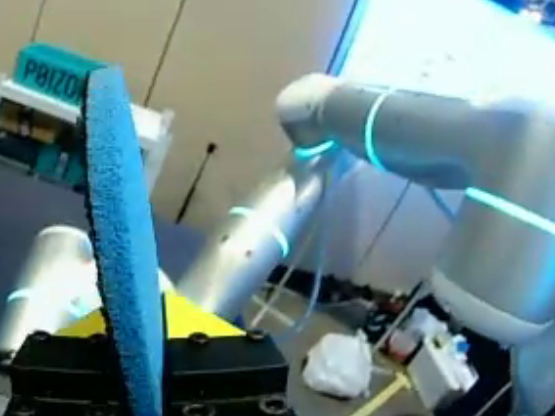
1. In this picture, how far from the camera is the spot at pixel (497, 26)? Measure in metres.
about 1.502 m
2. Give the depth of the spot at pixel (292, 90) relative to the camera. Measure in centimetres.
about 61.1 cm
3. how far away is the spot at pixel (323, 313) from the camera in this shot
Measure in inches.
about 97.2 in
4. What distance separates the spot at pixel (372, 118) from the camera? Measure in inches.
about 17.8 in
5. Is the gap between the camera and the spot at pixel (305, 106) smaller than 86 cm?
yes
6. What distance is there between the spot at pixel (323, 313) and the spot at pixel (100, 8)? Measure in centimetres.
about 215.4 cm
